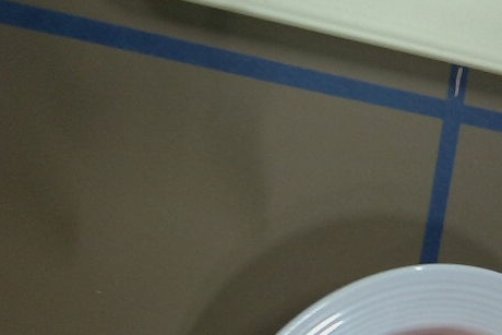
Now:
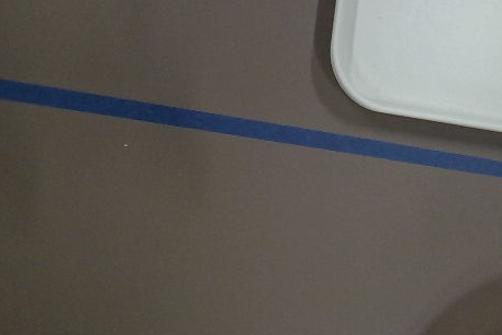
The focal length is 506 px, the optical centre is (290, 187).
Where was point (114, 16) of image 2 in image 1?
out of view
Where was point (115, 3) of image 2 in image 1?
out of view
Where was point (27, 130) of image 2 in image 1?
out of view
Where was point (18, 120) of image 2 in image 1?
out of view
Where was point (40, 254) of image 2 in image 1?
out of view
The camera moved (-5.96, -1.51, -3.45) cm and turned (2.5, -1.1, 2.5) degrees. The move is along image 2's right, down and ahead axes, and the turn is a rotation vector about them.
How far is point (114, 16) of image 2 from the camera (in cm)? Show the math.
Same point in image 1: out of view, so can't triangulate
Depth ~ 26.6 cm
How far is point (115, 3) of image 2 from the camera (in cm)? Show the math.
Same point in image 1: out of view, so can't triangulate
Depth ~ 26.6 cm
